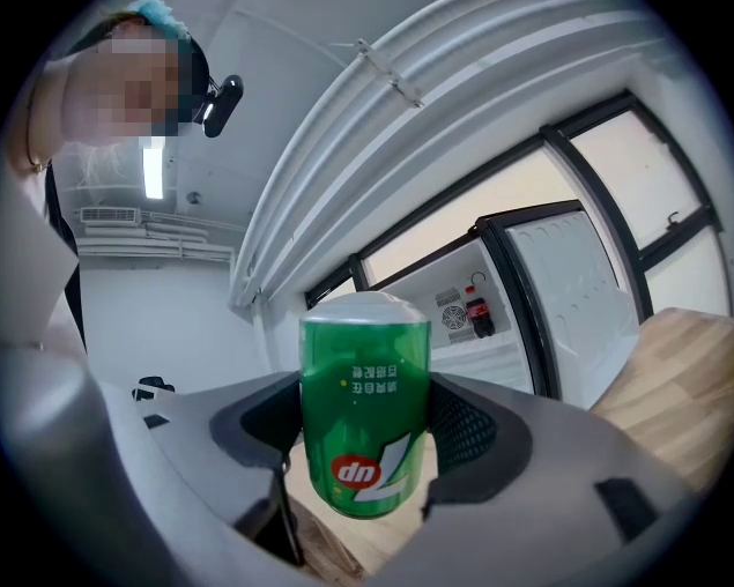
Tell me: point column 284, row 218 or the dark cola bottle at column 477, row 313, which is nearer the camera?
=> dark cola bottle at column 477, row 313
In this picture, how far from the camera is point column 296, row 386 in cm? Leave out the unit.
=> 7.4
How far away from the viewer does point column 437, row 235 sit in cm? Leave out the unit.
=> 108.7
Straight-line distance, the dark cola bottle at column 477, row 313 to point column 296, row 386 in cm? Leave out the unit.
=> 53.0
How far is point column 247, row 302 from where the picture was taken in cm? Leave out the unit.
=> 223.8
Quick one: depth of point column 368, row 356 in cm? Leave out the unit.
=> 6.3
How far is point column 343, row 218 from where the picture was taken in cm? Leave out the unit.
=> 123.4
